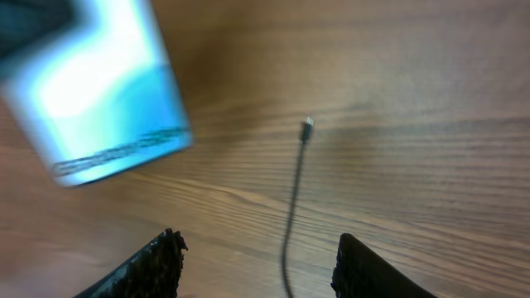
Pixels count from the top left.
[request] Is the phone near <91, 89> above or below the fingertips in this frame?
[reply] above
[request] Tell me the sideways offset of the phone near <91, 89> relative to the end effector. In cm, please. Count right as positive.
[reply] -9.4
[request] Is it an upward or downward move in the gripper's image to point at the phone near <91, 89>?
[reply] up
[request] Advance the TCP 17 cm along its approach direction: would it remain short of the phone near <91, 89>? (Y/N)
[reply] N
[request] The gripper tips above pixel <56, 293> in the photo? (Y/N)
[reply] Y
